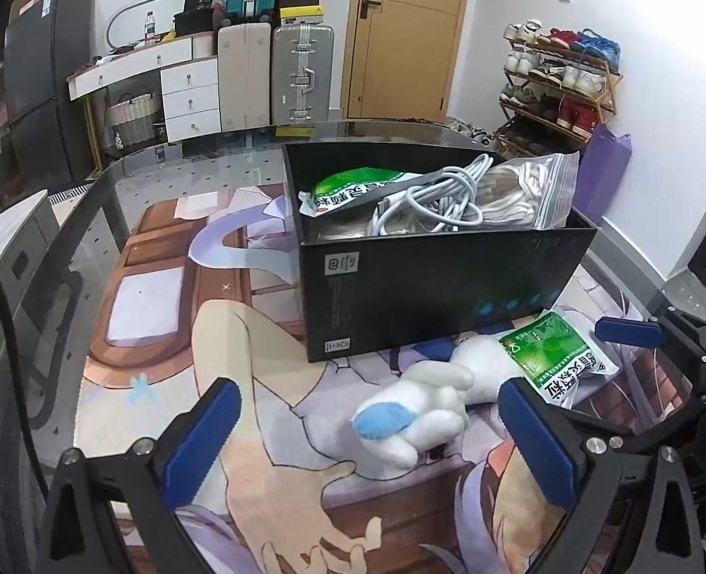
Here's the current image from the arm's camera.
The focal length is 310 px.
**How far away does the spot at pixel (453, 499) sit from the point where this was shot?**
About 105 mm.

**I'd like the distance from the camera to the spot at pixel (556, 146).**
About 1240 mm.

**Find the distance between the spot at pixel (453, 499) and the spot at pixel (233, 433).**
About 103 mm.

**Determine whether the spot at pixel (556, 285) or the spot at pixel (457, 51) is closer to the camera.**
The spot at pixel (556, 285).

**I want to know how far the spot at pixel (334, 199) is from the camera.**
About 160 mm.

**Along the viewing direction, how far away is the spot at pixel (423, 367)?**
About 121 mm.

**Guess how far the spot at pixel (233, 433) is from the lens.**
About 121 mm.

